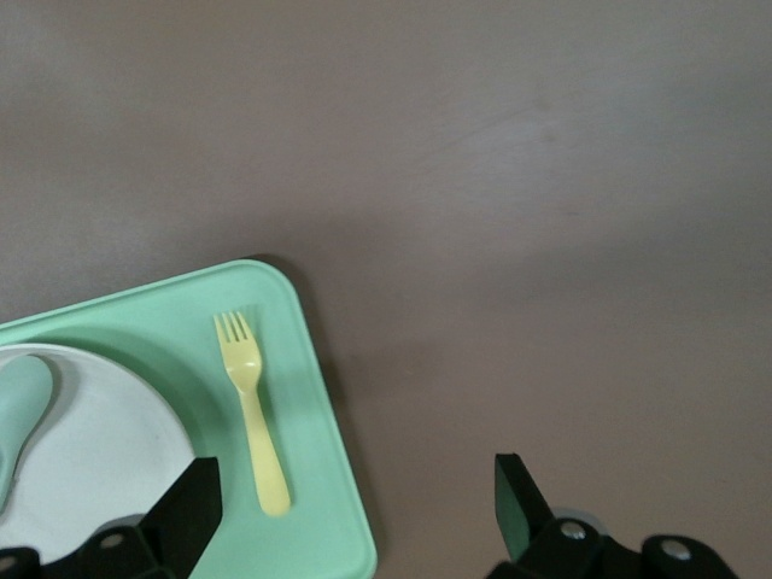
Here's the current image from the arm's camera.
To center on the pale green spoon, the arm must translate left.
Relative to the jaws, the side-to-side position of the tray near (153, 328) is 15.0 centimeters to the left.
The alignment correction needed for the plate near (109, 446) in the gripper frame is 19.0 centimeters to the left and 7.2 centimeters down.
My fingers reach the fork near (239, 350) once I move 9.1 centimeters to the left, 0.0 centimeters up and 16.1 centimeters forward.
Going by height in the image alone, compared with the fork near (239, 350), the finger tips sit lower.
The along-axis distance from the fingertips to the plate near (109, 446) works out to 16.5 centimeters.
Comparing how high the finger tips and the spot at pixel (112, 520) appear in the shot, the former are higher.
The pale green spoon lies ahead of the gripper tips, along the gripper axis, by 14.3 centimeters.
